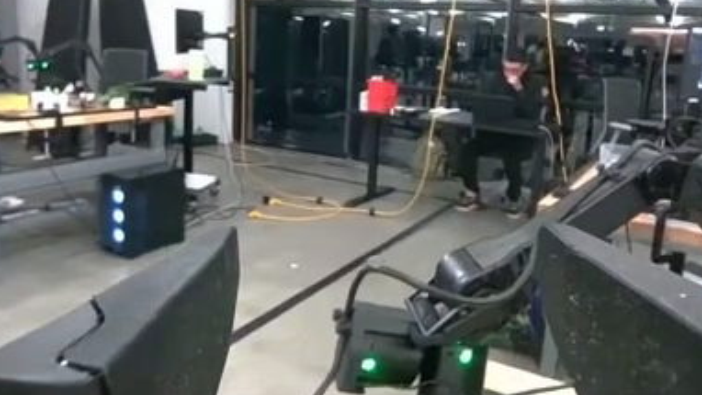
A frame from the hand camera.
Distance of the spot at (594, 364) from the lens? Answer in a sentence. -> Along the camera's viewing axis, the spot at (594, 364) is 0.09 m out.
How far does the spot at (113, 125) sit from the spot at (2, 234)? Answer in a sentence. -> The straight-line distance between the spot at (2, 234) and the spot at (113, 125) is 1.04 m.
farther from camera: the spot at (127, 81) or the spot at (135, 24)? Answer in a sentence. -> Between the spot at (127, 81) and the spot at (135, 24), the object deeper in the scene is the spot at (135, 24).
